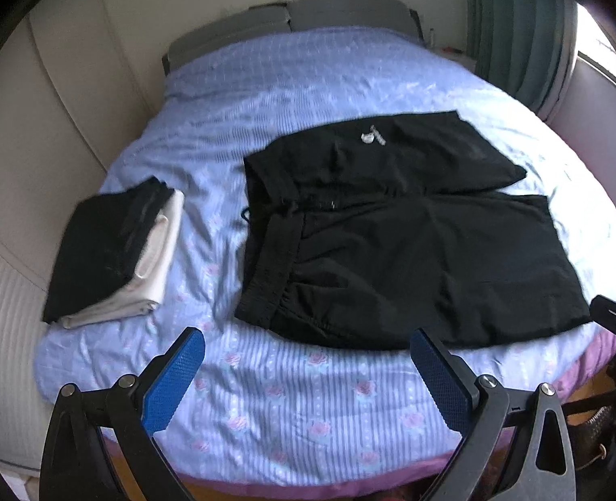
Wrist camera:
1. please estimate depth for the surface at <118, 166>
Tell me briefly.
26 inches, roughly.
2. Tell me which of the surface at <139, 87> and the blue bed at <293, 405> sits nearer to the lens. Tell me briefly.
The closer one is the blue bed at <293, 405>.
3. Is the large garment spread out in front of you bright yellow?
No, it's black.
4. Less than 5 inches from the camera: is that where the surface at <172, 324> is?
no
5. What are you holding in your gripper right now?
Nothing, it's empty.
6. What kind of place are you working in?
You could call it a bedroom, with a bed in front of me and a curtain by a window.
